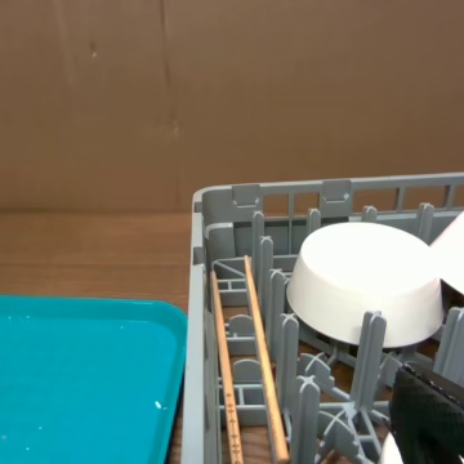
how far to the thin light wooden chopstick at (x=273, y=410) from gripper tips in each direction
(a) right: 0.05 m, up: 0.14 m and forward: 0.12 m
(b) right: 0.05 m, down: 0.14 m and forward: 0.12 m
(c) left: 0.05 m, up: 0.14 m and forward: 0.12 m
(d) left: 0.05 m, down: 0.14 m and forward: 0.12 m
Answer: b
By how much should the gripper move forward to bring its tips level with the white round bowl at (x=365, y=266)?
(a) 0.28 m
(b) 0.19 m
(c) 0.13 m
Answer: b
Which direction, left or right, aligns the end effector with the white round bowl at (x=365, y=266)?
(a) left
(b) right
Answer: b
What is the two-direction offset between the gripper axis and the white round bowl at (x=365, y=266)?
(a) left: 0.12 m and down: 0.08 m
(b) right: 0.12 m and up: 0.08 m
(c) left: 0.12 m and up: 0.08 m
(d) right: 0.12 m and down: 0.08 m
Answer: d
